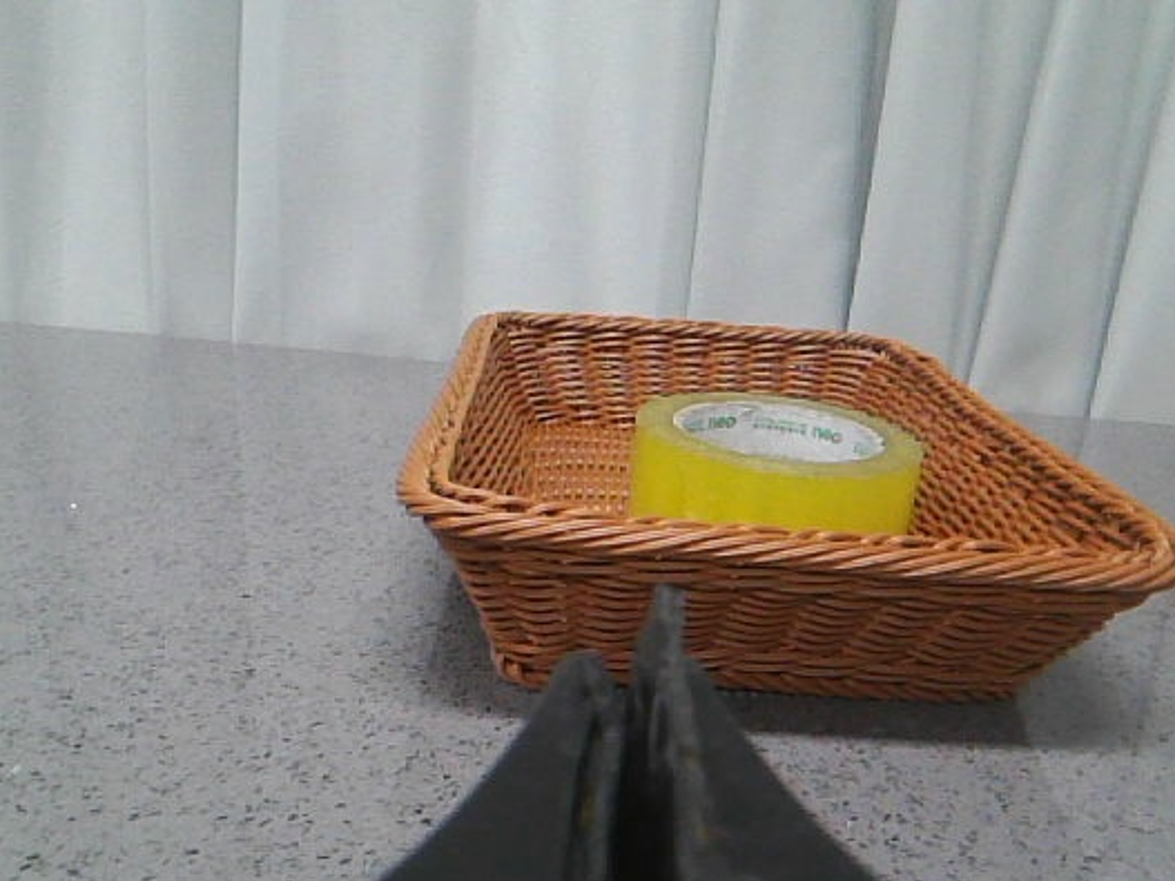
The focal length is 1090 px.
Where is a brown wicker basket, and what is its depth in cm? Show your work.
Position in the image: (594, 585)
Endpoints: (397, 494), (1166, 523)
Apparent size = √((1166 − 397)² + (523 − 494)²) = 770 px
Physical size ≈ 23.9 cm
Distance = focal length × physical size / apparent size = 1090 × 23.9 / 770 = 33.8 cm
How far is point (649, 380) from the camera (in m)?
0.615
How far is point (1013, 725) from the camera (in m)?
0.352
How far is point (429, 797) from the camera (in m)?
0.287
